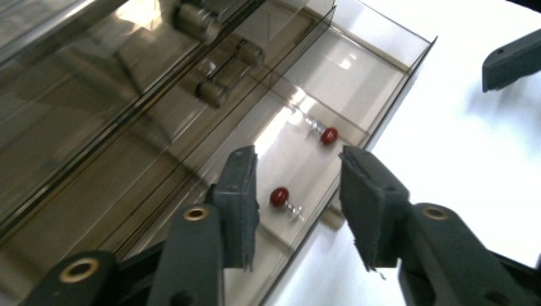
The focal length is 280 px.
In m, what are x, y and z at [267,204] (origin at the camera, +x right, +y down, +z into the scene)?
(-0.002, 0.027, 0.144)

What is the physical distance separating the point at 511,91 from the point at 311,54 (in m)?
0.14

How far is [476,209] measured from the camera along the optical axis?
151 mm

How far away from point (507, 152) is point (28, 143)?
22.5 cm

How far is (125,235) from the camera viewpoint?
12.4cm

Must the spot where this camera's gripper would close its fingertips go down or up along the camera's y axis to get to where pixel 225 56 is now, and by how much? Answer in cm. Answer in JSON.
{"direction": "up", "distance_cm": 4.7}

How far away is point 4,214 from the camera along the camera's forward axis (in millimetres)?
68

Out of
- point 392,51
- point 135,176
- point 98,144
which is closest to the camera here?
point 98,144

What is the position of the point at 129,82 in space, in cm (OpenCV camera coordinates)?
(-4.0, -2.0, 7.9)

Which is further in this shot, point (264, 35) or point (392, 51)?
point (392, 51)

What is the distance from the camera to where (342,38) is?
198 mm

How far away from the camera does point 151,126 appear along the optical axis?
3.82 inches

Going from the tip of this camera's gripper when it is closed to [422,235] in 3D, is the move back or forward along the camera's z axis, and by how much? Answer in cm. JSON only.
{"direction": "back", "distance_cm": 5.4}

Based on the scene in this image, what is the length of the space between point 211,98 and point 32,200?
0.06 m

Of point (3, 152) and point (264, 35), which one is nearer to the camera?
point (3, 152)

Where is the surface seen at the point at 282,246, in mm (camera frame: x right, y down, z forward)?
(6, 46, 136)

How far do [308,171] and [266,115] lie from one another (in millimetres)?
42

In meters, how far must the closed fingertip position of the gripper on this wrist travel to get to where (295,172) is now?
0.04

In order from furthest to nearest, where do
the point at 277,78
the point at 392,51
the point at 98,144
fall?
1. the point at 392,51
2. the point at 277,78
3. the point at 98,144

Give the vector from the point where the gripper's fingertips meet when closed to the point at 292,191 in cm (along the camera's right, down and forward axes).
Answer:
(0.2, 1.3, 3.4)

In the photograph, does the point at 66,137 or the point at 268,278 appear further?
the point at 268,278

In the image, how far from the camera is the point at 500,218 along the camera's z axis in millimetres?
150

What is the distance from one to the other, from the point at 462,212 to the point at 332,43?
13.4 centimetres

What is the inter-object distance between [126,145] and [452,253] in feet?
0.31

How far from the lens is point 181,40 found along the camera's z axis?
8.7 cm

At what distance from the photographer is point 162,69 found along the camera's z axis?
0.09 metres

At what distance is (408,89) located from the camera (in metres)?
0.18
